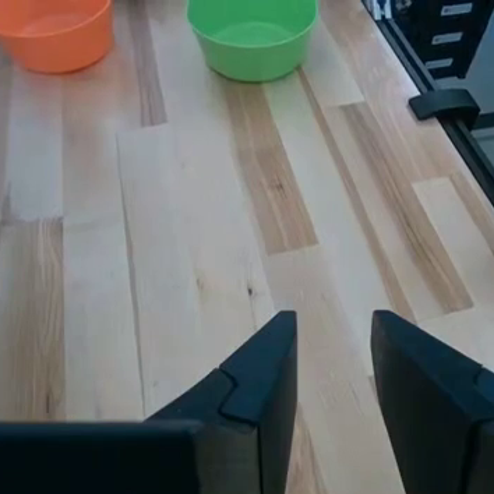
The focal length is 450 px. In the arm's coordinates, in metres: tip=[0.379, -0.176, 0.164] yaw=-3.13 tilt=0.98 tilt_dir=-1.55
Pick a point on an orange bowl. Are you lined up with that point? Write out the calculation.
Orange bowl: pixel (71, 39)
Where the gripper would land if it went straight down: (321, 473)
Offset right in the image ≈ -0.210 m
Offset up in the image ≈ 0.336 m
Image right, in the arm's axes = (cos(yaw), sin(yaw)) = (cos(-3.13), sin(-3.13)) = (-1.000, -0.012)
Image up, in the arm's axes = (-sin(yaw), cos(yaw)) = (0.012, -1.000)
Move = offset right × image right + offset up × image up = -0.210 × (-1.000, -0.012) + 0.336 × (0.012, -1.000) = (0.214, -0.333) m
New position = tip + move = (0.379, -0.176) + (0.214, -0.333) = (0.593, -0.509) m
Length of the move = √(0.214² + (-0.333)²) = 0.396 m
Lined up (within 0.02 m)? 0.396 ≥ 0.02, so no
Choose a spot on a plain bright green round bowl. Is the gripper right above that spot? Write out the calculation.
Plain bright green round bowl: pixel (251, 32)
Where the gripper would land if it went straight down: (321, 473)
Offset right in the image ≈ -0.057 m
Offset up in the image ≈ 0.398 m
Image right, in the arm's axes = (cos(yaw), sin(yaw)) = (cos(-3.13), sin(-3.13)) = (-1.000, -0.012)
Image up, in the arm's axes = (-sin(yaw), cos(yaw)) = (0.012, -1.000)
Move = offset right × image right + offset up × image up = -0.057 × (-1.000, -0.012) + 0.398 × (0.012, -1.000) = (0.062, -0.397) m
New position = tip + move = (0.379, -0.176) + (0.062, -0.397) = (0.441, -0.573) m
Length of the move = √(0.062² + (-0.397)²) = 0.402 m
Lined up (within 0.02 m)? 0.402 ≥ 0.02, so no
